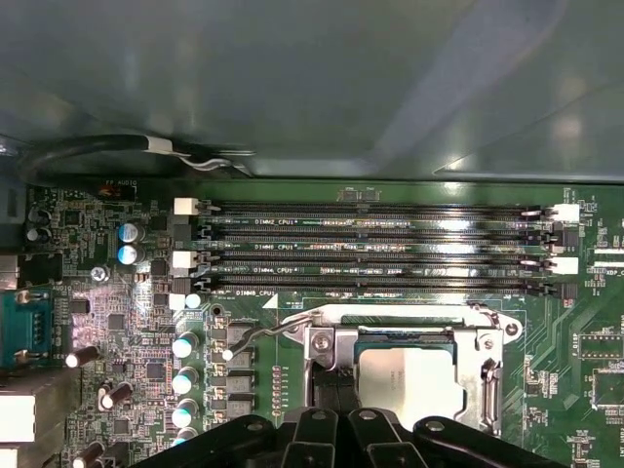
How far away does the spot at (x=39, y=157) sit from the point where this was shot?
102 mm

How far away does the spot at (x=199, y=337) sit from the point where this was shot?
164 mm

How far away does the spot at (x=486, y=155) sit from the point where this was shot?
124 mm

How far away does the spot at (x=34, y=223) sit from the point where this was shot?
160 mm

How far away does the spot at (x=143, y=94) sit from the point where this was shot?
84 mm

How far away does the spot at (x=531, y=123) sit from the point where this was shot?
90 mm

